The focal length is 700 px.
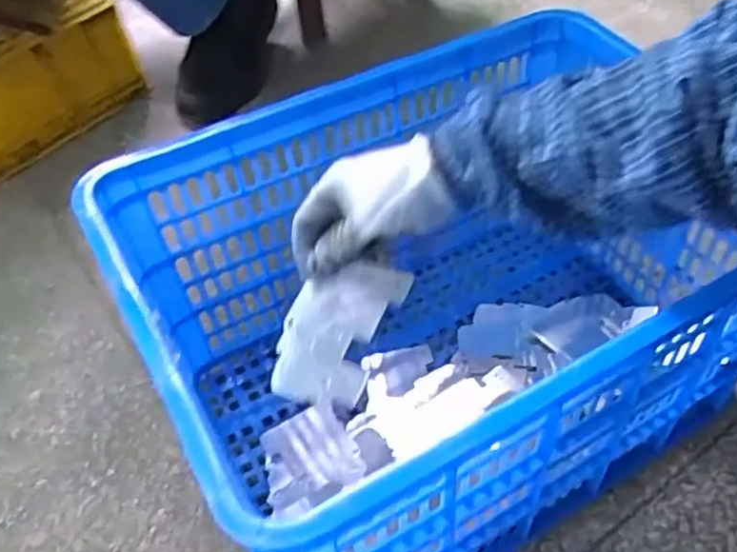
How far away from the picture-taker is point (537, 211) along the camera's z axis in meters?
0.460

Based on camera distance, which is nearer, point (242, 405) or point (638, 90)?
point (638, 90)

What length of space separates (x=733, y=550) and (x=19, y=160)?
0.937 metres

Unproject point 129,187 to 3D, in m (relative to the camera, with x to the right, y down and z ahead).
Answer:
(-0.181, -0.067, 0.560)

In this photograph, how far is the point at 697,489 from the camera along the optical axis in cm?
60.1

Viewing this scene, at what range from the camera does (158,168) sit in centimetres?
56.5

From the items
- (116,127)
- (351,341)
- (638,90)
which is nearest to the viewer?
(638,90)

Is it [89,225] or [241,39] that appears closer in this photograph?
[89,225]

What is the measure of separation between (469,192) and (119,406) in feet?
1.460

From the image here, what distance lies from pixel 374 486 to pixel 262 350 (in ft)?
1.291

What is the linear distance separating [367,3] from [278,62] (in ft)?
0.722

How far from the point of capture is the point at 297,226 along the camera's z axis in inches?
19.72

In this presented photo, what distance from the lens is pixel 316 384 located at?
46.0cm

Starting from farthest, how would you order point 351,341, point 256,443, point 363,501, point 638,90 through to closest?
point 256,443, point 351,341, point 638,90, point 363,501

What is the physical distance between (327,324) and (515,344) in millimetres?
285

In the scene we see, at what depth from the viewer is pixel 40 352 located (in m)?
0.771

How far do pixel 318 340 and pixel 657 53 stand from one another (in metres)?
0.281

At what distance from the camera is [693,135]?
1.284 ft

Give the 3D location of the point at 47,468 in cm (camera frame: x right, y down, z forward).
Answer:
(-30.0, 18.3, 68.4)

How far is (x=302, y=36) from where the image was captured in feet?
3.837

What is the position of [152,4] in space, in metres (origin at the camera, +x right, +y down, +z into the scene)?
(-0.263, -0.335, 0.911)

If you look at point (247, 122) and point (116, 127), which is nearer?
point (247, 122)

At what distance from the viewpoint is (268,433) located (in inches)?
25.89
